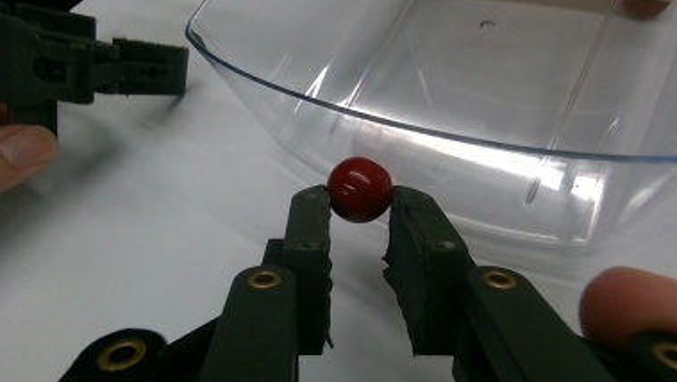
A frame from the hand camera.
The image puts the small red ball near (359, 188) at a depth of 9 cm.
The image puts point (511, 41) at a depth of 17 cm.
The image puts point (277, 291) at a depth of 6 cm.
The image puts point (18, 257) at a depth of 17 cm.
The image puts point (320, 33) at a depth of 20 cm.
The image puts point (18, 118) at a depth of 15 cm.
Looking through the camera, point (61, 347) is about 14 cm away.
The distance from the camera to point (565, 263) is 12 cm.
